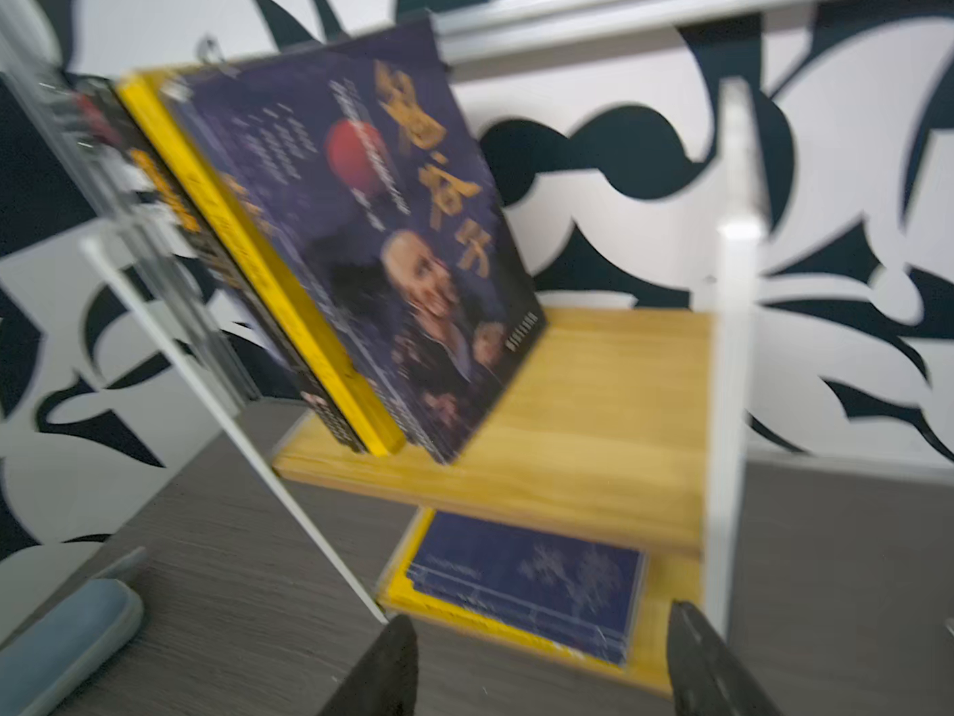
**How far should the end effector advance along its axis to be level with the navy book at x=554, y=586?
(A) 9.8 cm (B) 32.7 cm (C) 59.7 cm (D) 17.9 cm**
(D)

**With respect to the gripper, is the navy book at x=554, y=586 located on the left or on the right?
(A) left (B) right**
(B)

